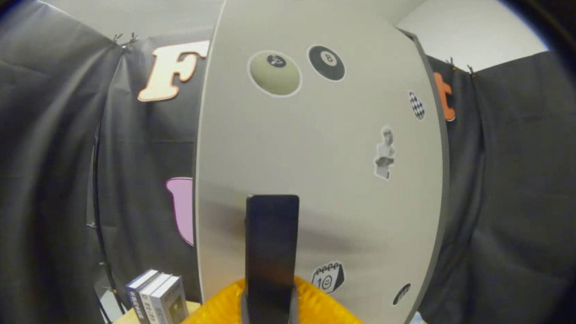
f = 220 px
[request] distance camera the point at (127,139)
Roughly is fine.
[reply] 20 in.
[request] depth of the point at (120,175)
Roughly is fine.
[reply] 20 in.
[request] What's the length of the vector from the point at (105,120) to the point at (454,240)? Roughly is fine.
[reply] 49 in.
